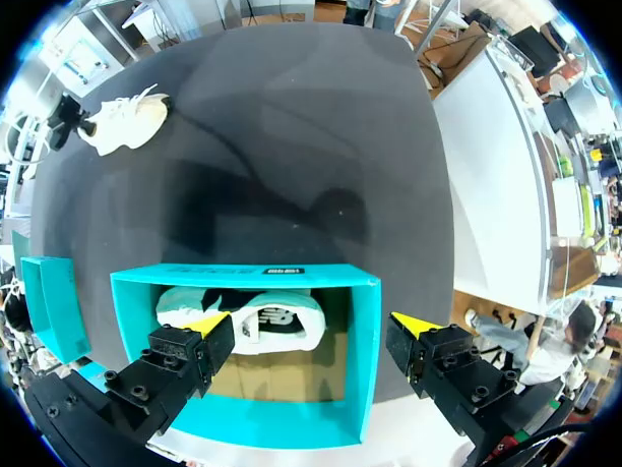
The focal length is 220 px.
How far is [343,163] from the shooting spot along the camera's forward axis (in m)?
0.371

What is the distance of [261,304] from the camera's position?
0.853 feet

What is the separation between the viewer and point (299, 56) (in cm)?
37.4

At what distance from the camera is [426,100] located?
38.8cm

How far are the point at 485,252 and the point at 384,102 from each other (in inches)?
31.27

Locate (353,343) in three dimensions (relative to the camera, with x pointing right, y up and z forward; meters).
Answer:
(0.069, -0.181, 0.317)

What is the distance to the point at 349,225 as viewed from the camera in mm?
368

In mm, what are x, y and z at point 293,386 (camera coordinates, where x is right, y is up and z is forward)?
(-35, -300, 346)

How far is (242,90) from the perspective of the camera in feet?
1.199

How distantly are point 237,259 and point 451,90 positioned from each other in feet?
4.205

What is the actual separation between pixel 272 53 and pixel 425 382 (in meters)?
0.592

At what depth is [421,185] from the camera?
0.379 metres

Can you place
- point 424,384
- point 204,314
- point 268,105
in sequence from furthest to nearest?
point 268,105 > point 204,314 > point 424,384

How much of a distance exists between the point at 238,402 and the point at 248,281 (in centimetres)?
32.6

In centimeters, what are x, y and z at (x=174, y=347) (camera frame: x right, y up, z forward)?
(-5.1, -4.3, 6.1)

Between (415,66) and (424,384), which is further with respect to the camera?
(415,66)

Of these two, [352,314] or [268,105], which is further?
[268,105]

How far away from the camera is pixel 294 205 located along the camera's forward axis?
364 millimetres

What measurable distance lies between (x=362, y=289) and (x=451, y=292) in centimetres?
25.7

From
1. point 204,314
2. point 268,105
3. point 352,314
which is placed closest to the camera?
point 204,314

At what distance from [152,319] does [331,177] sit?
0.421 m

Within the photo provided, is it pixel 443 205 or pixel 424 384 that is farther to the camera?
pixel 443 205

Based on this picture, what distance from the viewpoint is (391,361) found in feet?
1.196
